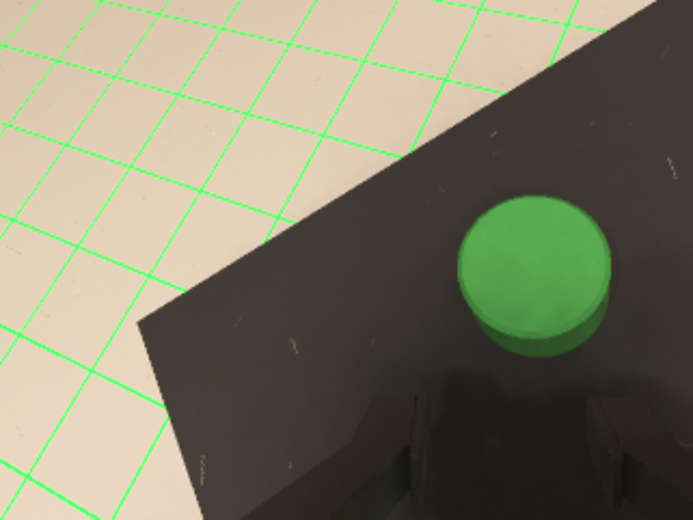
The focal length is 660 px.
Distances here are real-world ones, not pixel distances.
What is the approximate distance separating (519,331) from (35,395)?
25.4 centimetres

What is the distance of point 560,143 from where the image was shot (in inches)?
8.04

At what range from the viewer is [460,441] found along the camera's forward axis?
0.182 meters

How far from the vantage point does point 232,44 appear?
38.3 centimetres

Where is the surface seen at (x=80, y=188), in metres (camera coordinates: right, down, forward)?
(-0.140, -0.040, 0.376)

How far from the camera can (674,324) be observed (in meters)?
0.173

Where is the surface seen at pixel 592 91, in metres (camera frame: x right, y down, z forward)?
(0.083, -0.056, 0.207)

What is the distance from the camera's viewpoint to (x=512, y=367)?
0.184 meters

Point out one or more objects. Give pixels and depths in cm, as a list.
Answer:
- cylinder [536, 275]: 16.7 cm

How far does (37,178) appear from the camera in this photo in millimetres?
390

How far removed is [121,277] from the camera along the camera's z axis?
34.4 centimetres

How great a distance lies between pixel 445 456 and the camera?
0.182 m
